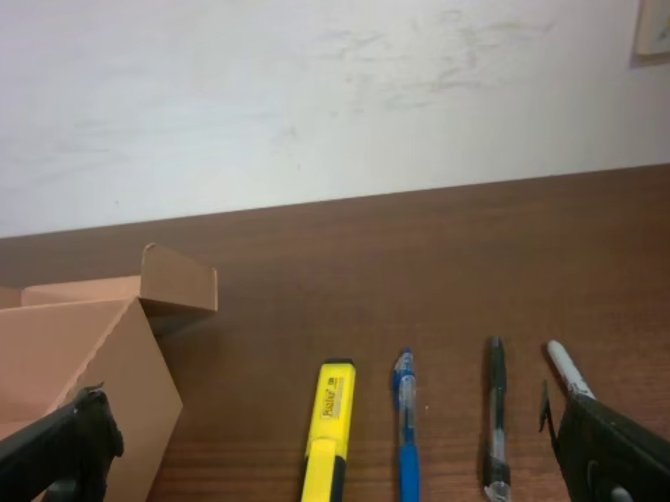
> How far must I translate sideways so my jaws align with the yellow highlighter (millimetres)? Answer in a sentence.
The lateral shift required before the jaws line up with the yellow highlighter is 3 mm to the left.
> How far into the scene is the blue pen, counting from the camera (millimetres)? Answer in a sentence.
The camera is separated from the blue pen by 316 mm.
> if the hand moves 300 mm straight ahead, does it still fall short of the yellow highlighter
no
> In the left-right direction, how far is the blue pen from the fingers (millimetres)? Answer in a sentence.
Taken left-right from the claw, the blue pen is located 46 mm to the right.
